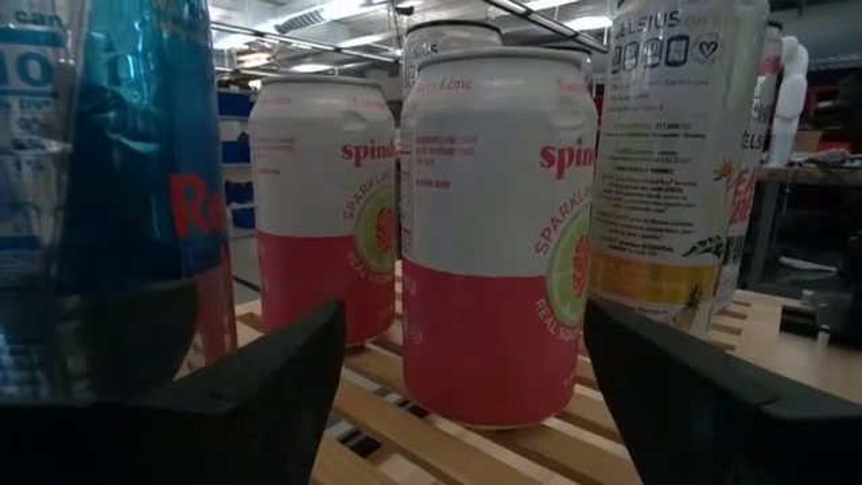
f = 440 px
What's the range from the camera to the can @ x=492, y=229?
12.9 cm
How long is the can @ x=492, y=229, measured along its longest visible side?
12.0 cm
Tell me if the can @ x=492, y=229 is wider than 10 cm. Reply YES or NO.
NO
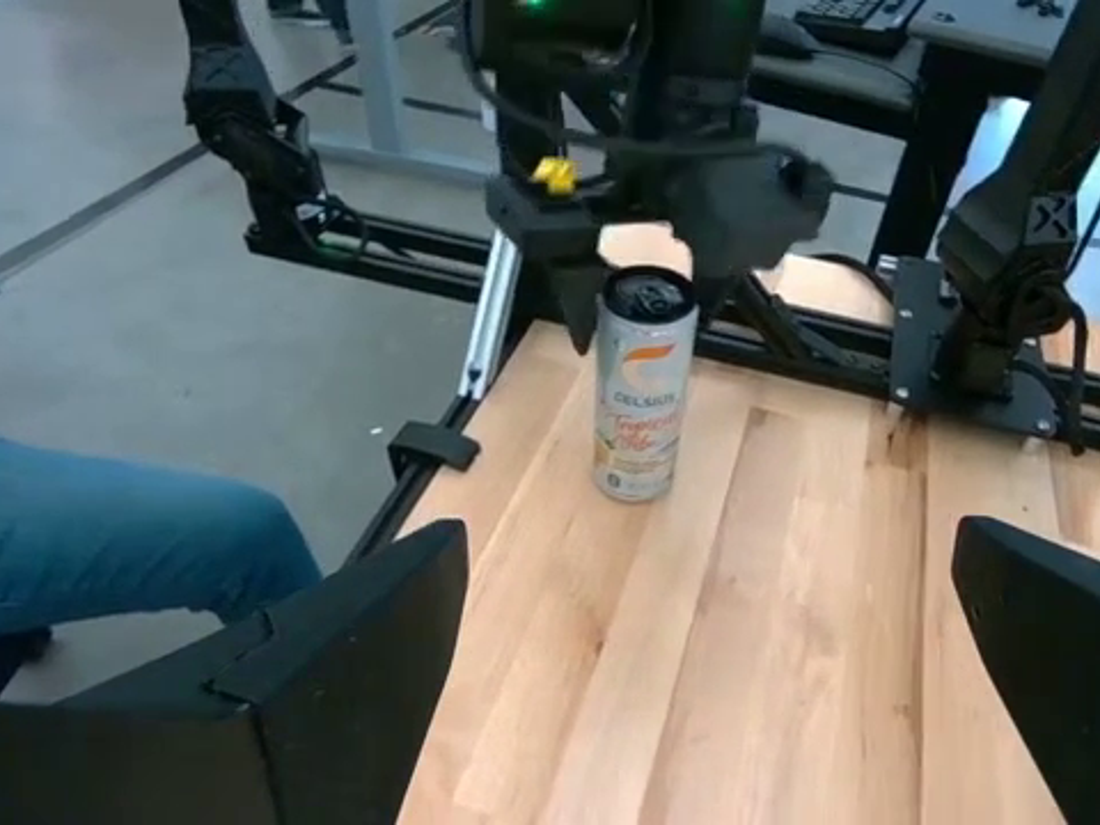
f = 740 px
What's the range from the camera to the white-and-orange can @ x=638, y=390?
43.2 cm
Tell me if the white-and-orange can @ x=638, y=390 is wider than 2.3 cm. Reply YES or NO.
YES
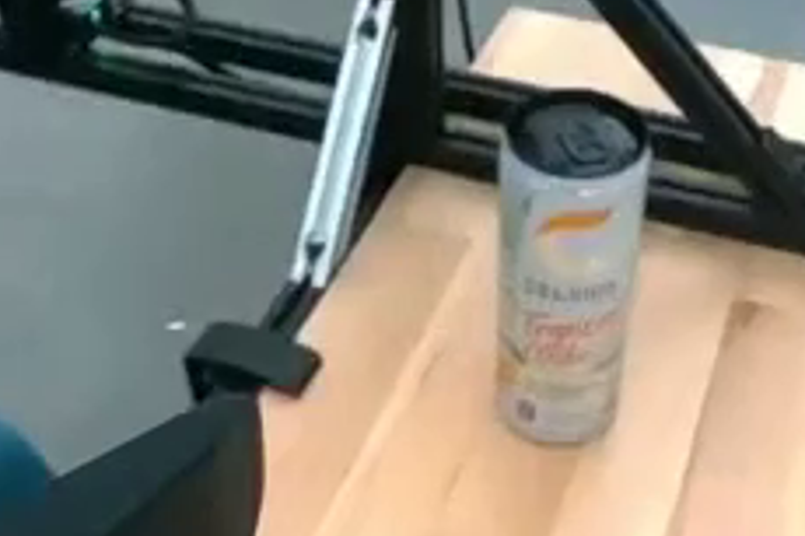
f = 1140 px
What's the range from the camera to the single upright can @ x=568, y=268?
43.3 cm
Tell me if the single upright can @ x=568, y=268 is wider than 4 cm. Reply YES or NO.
YES
